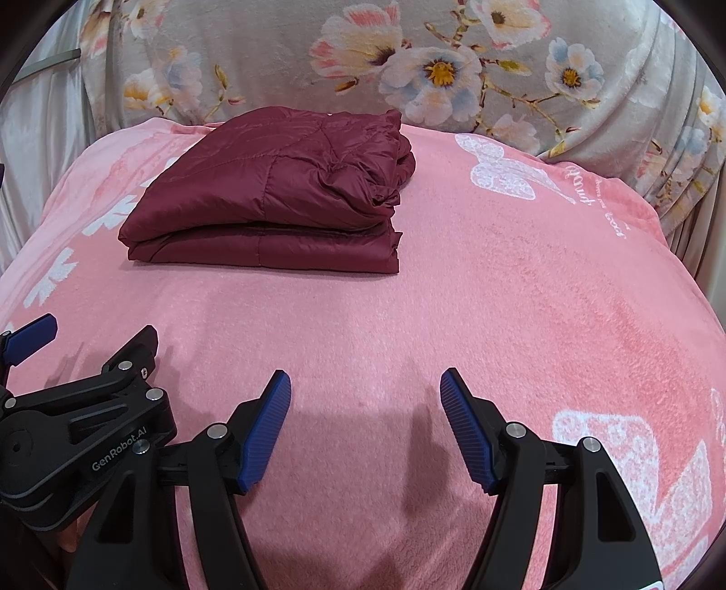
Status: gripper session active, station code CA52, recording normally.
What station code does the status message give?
The station code is CA52.
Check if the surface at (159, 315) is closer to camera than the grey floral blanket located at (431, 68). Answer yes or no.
Yes.
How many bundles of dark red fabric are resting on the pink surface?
Just one
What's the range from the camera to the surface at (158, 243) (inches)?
7.5 inches.
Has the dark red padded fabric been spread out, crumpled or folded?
It has been folded up into a thick pile.
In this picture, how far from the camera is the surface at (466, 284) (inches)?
7.7 inches.
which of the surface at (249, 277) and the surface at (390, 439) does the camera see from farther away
The surface at (249, 277).
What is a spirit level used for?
A spirit level is used to check whether a surface is perfectly horizontal or vertical.
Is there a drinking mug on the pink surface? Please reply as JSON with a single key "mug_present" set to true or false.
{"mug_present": false}
